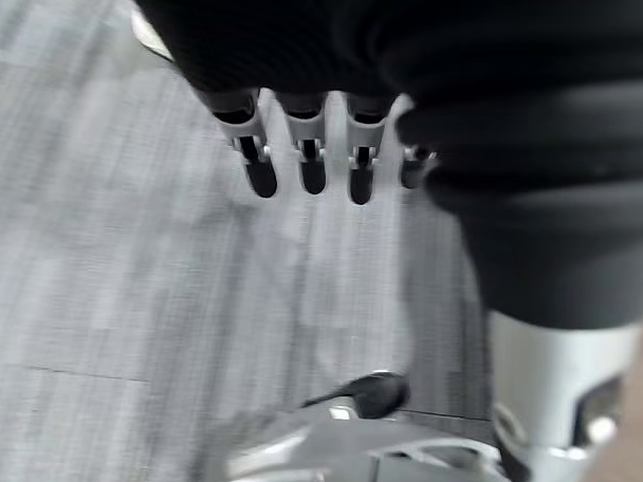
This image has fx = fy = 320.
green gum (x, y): Not in the image.
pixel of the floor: (113,253)
